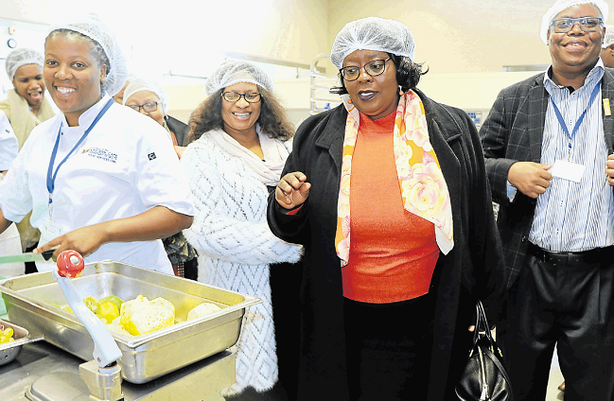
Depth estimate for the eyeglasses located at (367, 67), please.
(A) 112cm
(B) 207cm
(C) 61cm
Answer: (B)
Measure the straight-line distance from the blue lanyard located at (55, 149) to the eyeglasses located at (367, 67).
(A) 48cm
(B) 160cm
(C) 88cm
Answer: (C)
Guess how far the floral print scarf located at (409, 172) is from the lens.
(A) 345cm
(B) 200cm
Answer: (B)
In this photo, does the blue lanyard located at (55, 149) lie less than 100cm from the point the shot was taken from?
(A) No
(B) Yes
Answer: (A)
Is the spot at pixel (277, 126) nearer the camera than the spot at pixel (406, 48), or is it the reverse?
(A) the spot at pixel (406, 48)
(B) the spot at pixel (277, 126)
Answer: (A)
